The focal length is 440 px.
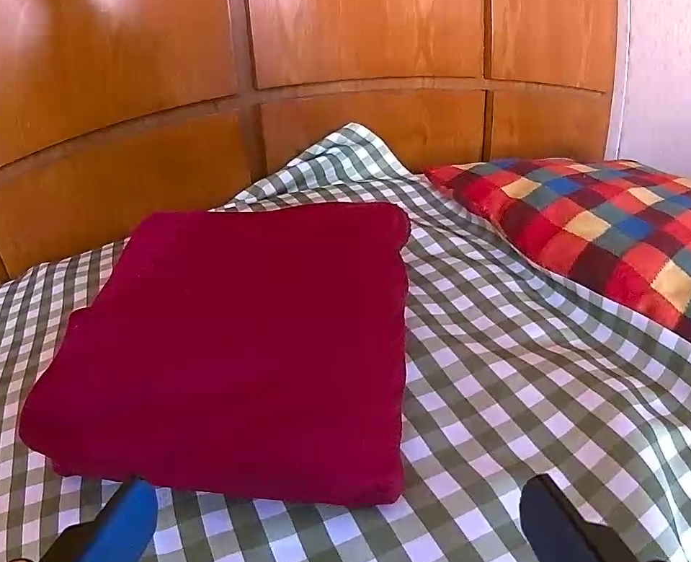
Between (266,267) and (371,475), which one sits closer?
(371,475)

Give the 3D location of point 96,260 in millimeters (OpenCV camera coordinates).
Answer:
(-318, -36, 504)

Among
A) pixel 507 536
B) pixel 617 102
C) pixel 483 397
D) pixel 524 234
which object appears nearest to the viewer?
pixel 507 536

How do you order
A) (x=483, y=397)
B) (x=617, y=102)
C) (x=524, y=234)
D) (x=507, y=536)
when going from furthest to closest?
(x=617, y=102), (x=524, y=234), (x=483, y=397), (x=507, y=536)

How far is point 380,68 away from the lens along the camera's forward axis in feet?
2.13

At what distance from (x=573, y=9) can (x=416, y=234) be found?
76.9cm

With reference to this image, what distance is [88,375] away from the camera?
0.20 meters

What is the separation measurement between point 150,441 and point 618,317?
0.38 m

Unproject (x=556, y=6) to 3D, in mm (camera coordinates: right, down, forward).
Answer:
(456, -611, 742)

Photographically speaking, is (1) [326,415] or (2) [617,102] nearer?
(1) [326,415]

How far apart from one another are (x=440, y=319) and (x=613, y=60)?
1.03m

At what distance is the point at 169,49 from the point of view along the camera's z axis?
19.17 inches

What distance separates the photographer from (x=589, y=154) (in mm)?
1013

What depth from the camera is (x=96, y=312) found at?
0.796 ft

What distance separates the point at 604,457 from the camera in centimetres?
22.1

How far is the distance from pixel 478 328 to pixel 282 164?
41.4 centimetres

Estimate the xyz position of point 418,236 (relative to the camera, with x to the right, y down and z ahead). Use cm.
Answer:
(8.4, -5.1, 50.2)

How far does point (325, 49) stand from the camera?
59.1cm

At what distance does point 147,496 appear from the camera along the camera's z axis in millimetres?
94

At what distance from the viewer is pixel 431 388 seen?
0.943 feet

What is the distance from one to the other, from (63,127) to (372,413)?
52.2cm

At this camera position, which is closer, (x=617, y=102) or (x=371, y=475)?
(x=371, y=475)

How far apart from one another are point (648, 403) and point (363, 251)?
0.25 metres
